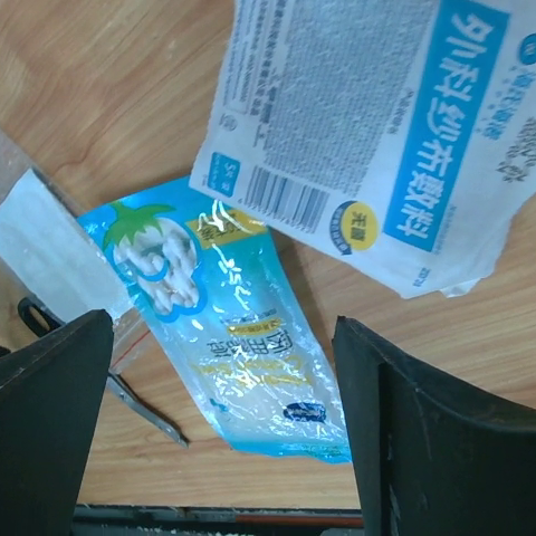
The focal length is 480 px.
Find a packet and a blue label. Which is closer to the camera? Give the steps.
Packet: pixel (190, 251), depth ≈ 20.9 cm
Blue label: pixel (469, 28), depth ≈ 11.8 cm
Comparison: 11.8 < 20.9
Closer to the camera: blue label
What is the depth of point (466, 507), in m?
0.062
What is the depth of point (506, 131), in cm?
12.7
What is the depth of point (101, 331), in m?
0.137
